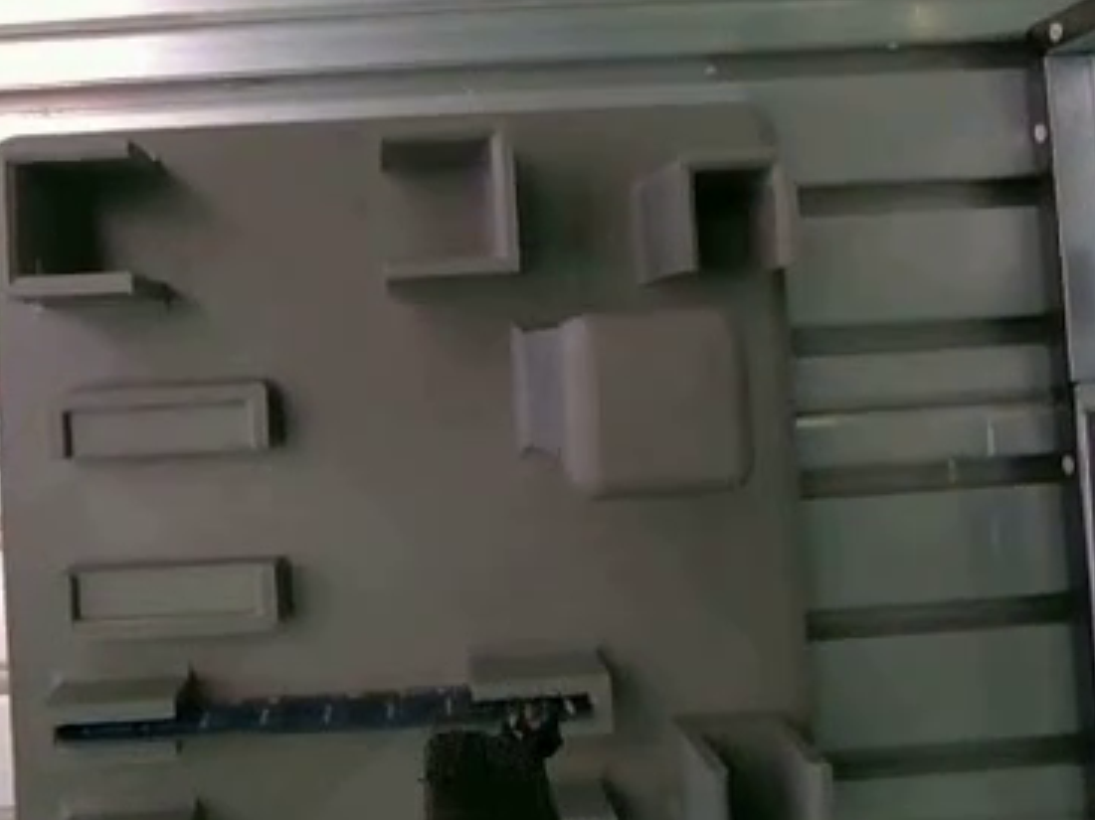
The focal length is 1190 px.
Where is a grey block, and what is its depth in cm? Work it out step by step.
Location: (631, 395)
Endpoints: (623, 316), (640, 494)
Size in the image = sqrt((640 - 623)**2 + (494 - 316)**2) = 179 px
Real size ~ 2.8 cm
Depth = focal length * real size / size in the image = 1190 * 2.8 / 179 = 18.6 cm
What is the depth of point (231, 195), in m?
0.323
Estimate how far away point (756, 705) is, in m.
0.323
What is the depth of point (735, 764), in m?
0.313
